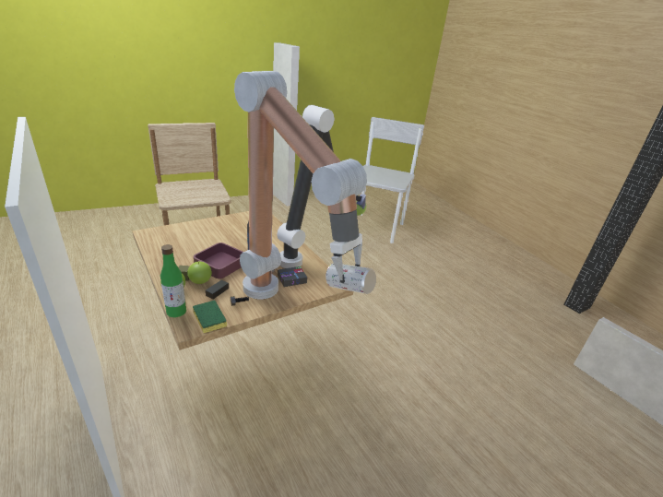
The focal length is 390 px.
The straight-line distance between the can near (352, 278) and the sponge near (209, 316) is 46.6 centimeters.
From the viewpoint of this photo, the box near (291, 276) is 138.3 centimeters away.
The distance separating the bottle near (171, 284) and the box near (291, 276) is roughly 41.5 centimeters.
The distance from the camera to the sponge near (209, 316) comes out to 116.0 centimeters.
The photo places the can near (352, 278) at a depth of 99.7 centimeters.
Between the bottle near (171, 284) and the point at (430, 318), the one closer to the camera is the bottle near (171, 284).
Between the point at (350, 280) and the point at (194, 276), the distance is 58.8 centimeters.
